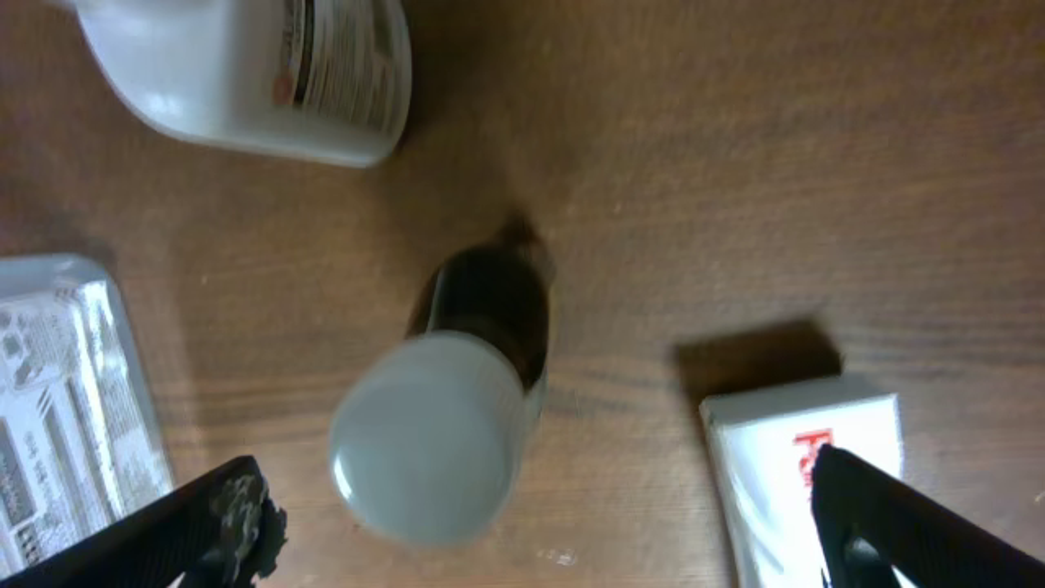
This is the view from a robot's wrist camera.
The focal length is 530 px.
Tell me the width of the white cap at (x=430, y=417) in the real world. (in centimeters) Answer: 2.9 centimeters
